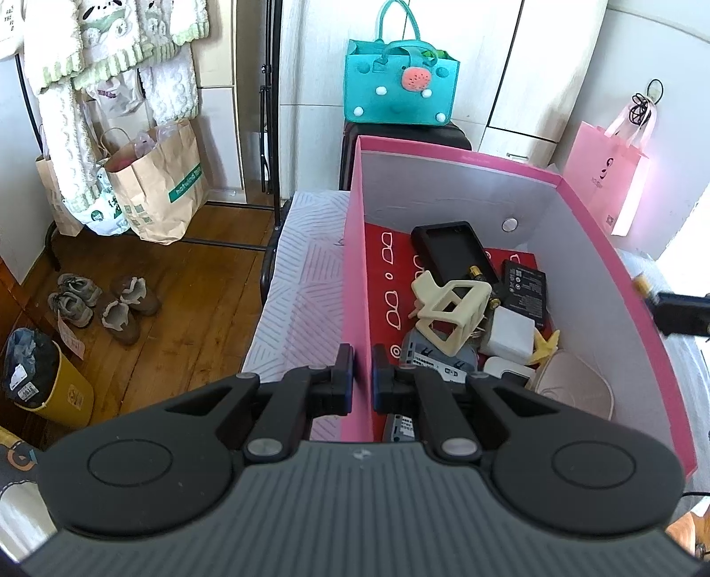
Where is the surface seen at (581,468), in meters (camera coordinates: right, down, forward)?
(0.043, 0.038, 0.047)

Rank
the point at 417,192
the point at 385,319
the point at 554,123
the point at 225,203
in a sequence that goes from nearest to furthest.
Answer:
the point at 385,319 < the point at 417,192 < the point at 554,123 < the point at 225,203

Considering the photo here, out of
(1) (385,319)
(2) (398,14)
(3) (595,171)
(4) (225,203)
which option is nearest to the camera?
(1) (385,319)

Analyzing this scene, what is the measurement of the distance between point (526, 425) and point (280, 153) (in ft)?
3.75

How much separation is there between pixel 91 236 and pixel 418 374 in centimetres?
161.3

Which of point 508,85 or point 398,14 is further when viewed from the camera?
point 508,85

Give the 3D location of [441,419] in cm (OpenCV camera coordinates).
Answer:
(1.8, 3.3, 7.0)

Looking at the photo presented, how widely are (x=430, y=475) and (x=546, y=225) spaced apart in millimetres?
320

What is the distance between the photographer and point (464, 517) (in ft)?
0.14

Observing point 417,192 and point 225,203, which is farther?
point 225,203

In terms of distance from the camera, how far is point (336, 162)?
1082mm

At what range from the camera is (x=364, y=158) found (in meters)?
0.27

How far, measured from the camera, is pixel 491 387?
0.08m

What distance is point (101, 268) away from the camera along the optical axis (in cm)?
103.4

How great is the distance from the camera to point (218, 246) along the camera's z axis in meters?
1.19

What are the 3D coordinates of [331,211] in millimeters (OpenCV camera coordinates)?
(-34, -68, 357)

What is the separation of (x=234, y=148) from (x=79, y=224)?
2.193 ft

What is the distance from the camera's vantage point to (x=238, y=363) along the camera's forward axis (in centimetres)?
91.5

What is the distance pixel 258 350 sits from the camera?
0.786 feet

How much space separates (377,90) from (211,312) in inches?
32.99

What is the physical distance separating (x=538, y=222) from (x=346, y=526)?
346 millimetres

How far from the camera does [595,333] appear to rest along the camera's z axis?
22.6 cm

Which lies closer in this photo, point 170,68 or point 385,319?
point 385,319
